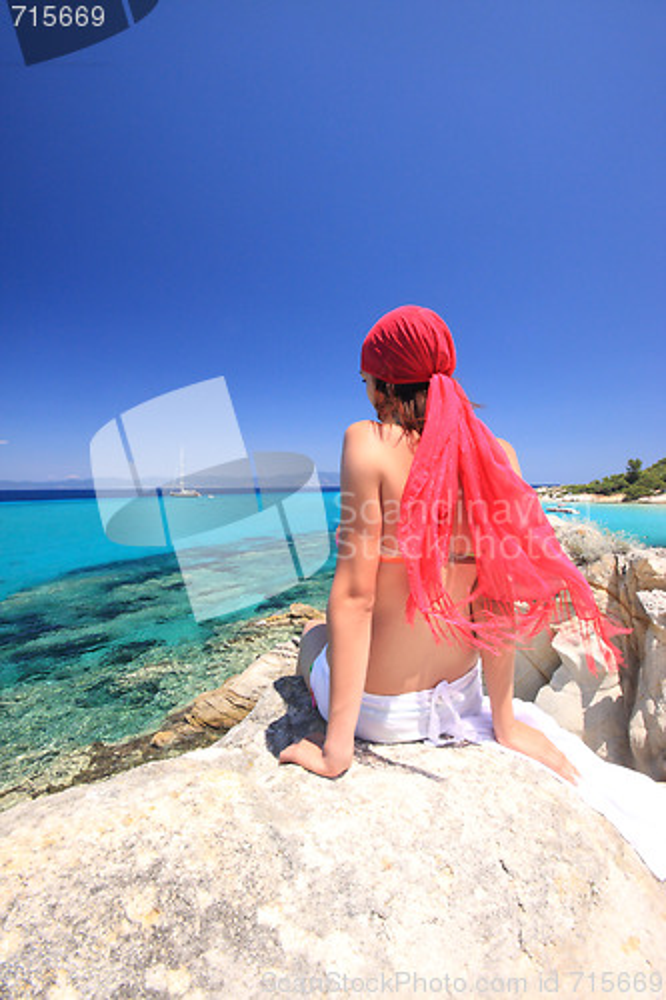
Query: In this image, is the point at 245,847 over 480 mm away from the camera? (Y/N)
Result: Y
Query: Give me the direct distance from the woman located at 433,567 to the fringed red scarf located at 489,507. I need it in mm.
Result: About 163 mm apart.
Query: 500 mm: is the fringed red scarf located at 489,507 farther than that from the camera? (Y/N)
Result: Y
Query: Is the woman located at 433,567 out past 600 mm from the camera? (Y/N)
Result: Y
Query: is the point at 101,841 closer than 600 mm to the camera
(Y/N)
Result: N
Query: From this vantage point, how far off is the point at 505,843? I need it in mm.
Result: 821 mm.
